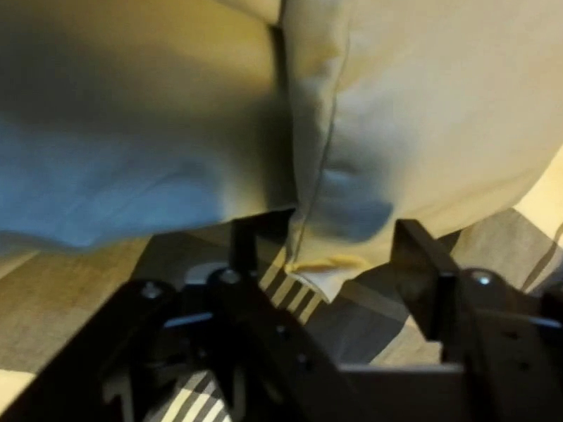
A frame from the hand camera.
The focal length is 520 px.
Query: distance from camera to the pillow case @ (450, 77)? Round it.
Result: 16 centimetres
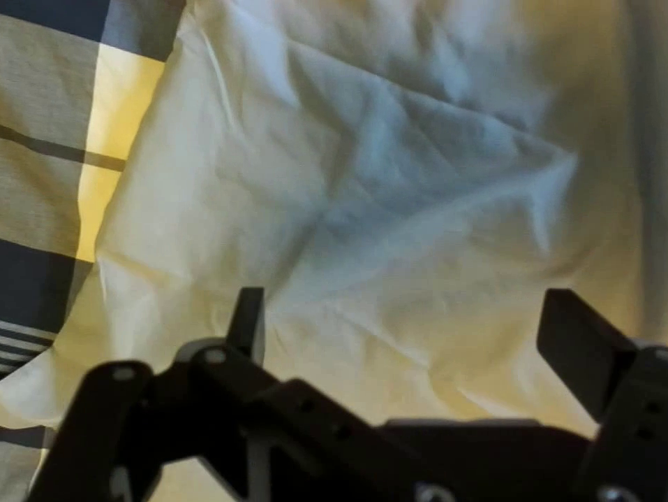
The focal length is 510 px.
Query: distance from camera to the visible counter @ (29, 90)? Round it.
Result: 34 centimetres
